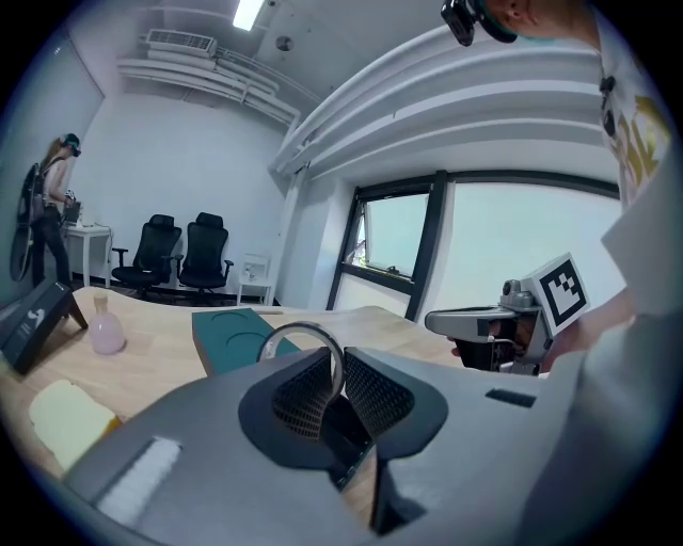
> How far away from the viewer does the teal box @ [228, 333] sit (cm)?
26.1
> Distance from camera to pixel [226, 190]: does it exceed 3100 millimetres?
Nope.
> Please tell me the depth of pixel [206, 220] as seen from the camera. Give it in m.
1.629
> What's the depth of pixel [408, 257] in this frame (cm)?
147.4
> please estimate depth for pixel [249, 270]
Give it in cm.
185.8
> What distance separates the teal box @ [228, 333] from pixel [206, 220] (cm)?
213.8
